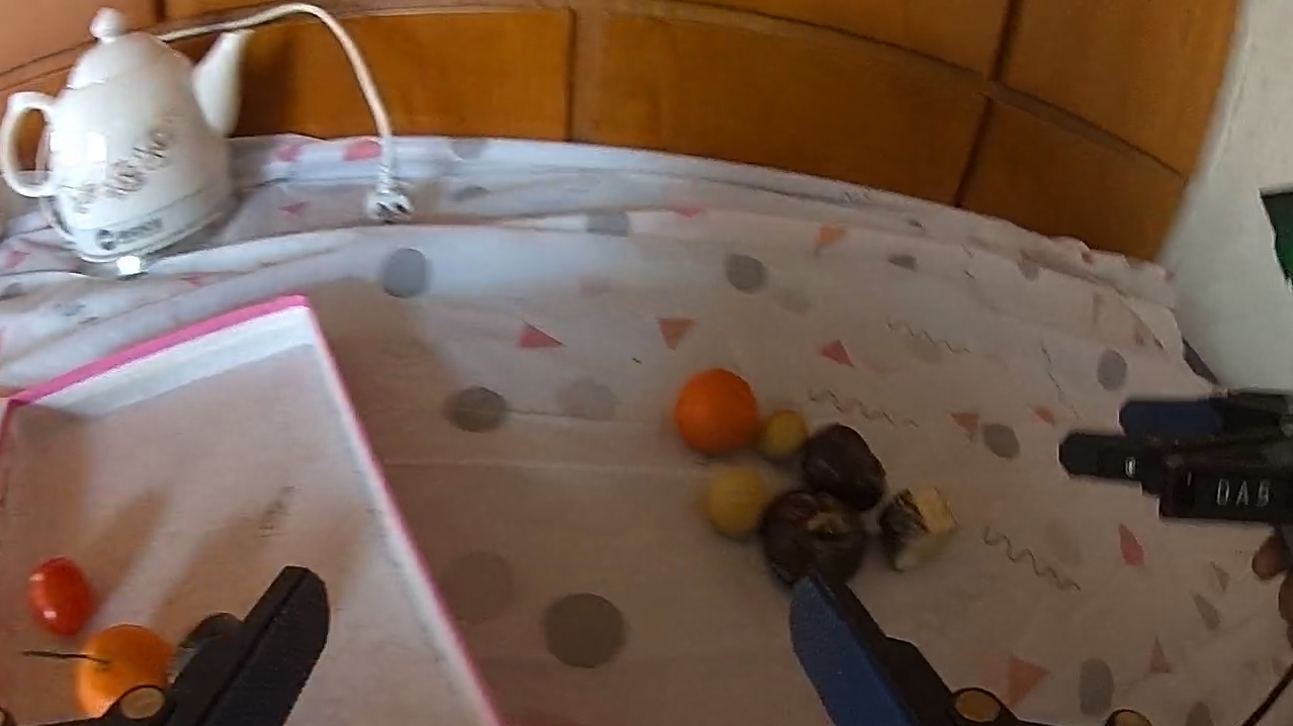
The real-world width of the orange near column 716, row 411 is close to 3.7 cm.
Between the red tomato and the orange near column 716, row 411, the more distant from the lens is the orange.
